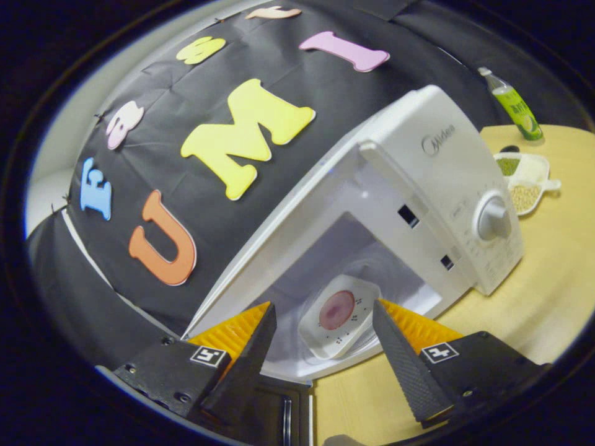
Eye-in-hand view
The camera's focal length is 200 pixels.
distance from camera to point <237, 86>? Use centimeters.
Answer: ~49 cm
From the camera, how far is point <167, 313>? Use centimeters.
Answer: ~70 cm
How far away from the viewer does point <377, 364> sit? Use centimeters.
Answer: ~20 cm
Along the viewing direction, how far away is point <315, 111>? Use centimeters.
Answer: ~49 cm
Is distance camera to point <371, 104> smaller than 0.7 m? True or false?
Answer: True
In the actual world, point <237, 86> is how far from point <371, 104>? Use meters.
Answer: ~0.44 m
